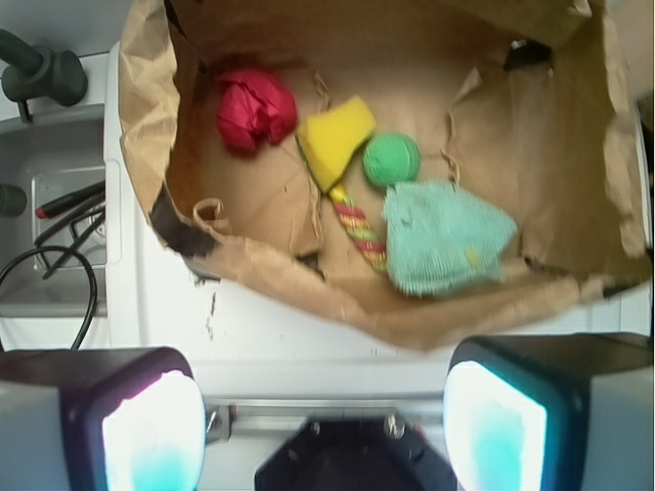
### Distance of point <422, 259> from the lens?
Roughly 20.3cm.

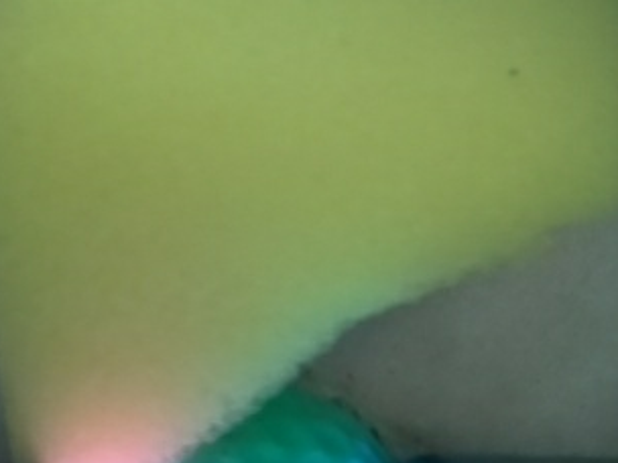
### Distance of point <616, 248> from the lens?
Roughly 7.6cm.

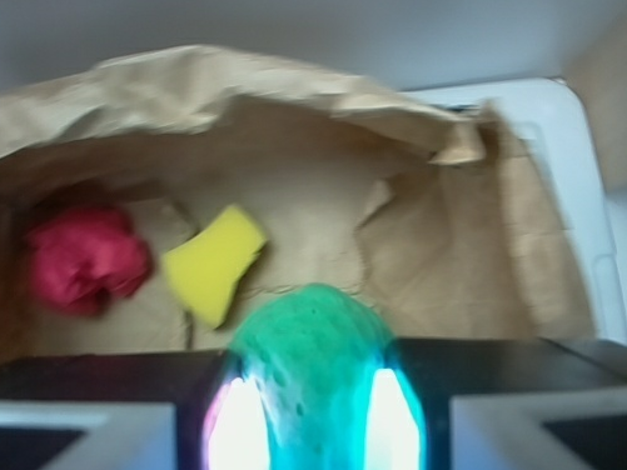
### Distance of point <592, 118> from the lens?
Roughly 24.8cm.

